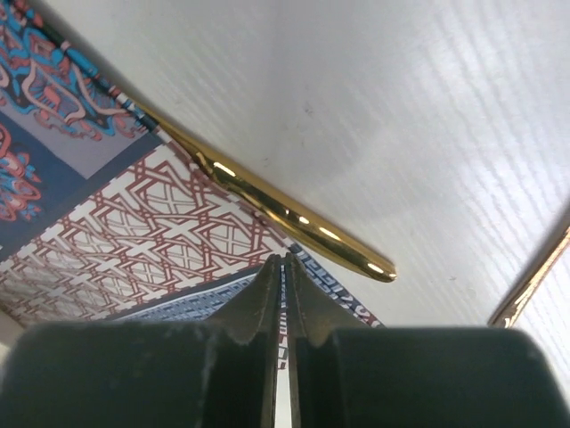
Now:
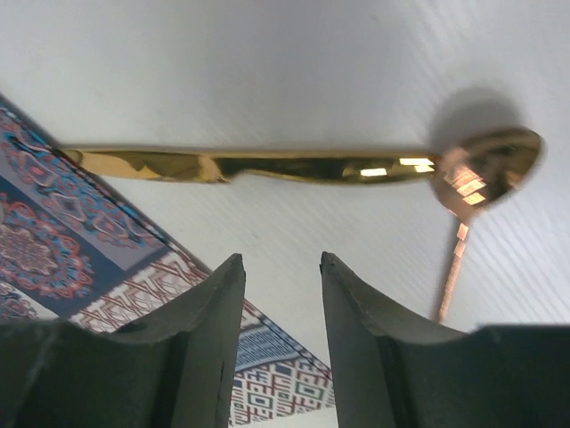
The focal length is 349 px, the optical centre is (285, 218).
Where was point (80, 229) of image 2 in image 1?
[6, 104]
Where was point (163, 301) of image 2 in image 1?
[149, 225]
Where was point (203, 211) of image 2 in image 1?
[218, 62]
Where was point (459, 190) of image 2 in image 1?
out of view
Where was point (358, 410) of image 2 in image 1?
on the gripper
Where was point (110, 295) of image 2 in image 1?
[71, 217]
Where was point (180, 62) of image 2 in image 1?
out of view
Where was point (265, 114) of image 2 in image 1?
out of view
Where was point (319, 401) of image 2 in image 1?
hidden
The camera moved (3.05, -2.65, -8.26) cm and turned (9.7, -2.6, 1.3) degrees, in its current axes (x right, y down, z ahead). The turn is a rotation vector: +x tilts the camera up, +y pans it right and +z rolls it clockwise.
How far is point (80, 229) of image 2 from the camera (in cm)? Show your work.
Same point in image 1: (6, 104)
Lens distortion: small
With the camera's turn undone = (6, 104) rotated by (-9.7, 2.6, -1.3) degrees = (39, 175)
Shift in y = 175 − 229 = -54 px
Pixels from centre = 175 − 218 = -43 px
Depth = (focal length × move down − pixels from centre × move ahead) / shift = (349 × (-2.65) − (-43) × (-8.26)) / (-54) = (-924.85 − 355.18) / (-54) = -1280.03 / (-54) = 23.7 cm
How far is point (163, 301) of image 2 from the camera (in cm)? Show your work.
Same point in image 1: (149, 225)
Lens distortion: small
With the camera's turn undone = (149, 225) rotated by (-9.7, 2.6, -1.3) degrees = (166, 287)
Shift in y = 287 − 301 = -14 px
Pixels from centre = 287 − 218 = 69 px
Depth = (focal length × move down − pixels from centre × move ahead) / shift = (349 × (-2.65) − 69 × (-8.26)) / (-14) = (-924.85 − (-569.94)) / (-14) = -354.91 / (-14) = 25.4 cm
